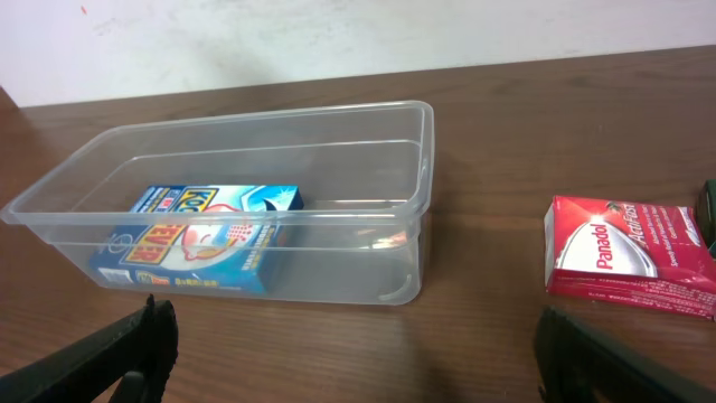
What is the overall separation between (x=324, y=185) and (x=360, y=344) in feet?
0.517

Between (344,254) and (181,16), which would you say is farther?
(181,16)

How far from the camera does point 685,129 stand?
0.343 metres

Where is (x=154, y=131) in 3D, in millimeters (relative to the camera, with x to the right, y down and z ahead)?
(-190, -65, 343)

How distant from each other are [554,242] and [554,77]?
12.54 inches

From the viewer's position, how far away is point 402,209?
19.0 centimetres

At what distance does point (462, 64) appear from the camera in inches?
21.32

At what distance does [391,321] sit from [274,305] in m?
0.091

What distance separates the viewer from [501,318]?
23.7cm

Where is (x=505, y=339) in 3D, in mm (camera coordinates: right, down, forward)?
(94, 87, 226)

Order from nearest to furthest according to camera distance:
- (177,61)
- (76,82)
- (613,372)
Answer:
(613,372)
(177,61)
(76,82)

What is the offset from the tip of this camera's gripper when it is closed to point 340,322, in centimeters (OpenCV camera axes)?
(-1.0, 5.2, 16.2)

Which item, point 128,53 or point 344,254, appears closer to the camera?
point 344,254

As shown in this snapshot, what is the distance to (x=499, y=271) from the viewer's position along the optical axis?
26.4 centimetres

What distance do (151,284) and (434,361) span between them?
0.234 metres

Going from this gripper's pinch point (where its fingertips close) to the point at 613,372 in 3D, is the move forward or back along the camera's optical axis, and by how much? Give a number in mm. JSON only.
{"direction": "back", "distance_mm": 27}

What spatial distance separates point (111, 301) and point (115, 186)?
0.107 m

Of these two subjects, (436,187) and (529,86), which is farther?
(529,86)

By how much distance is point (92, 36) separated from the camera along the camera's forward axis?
665mm

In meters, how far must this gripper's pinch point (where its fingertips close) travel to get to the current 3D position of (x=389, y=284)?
0.154

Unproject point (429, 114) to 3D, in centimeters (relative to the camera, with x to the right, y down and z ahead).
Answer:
(5.3, -6.1, 26.1)

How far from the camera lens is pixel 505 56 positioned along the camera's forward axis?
51.9 cm

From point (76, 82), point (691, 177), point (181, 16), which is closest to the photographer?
point (691, 177)

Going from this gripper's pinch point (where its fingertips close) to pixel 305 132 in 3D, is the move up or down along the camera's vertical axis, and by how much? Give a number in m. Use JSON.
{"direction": "up", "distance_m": 0.093}

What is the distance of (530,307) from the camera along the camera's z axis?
239 mm

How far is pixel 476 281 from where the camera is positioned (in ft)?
0.861

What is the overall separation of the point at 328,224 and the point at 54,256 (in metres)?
0.352
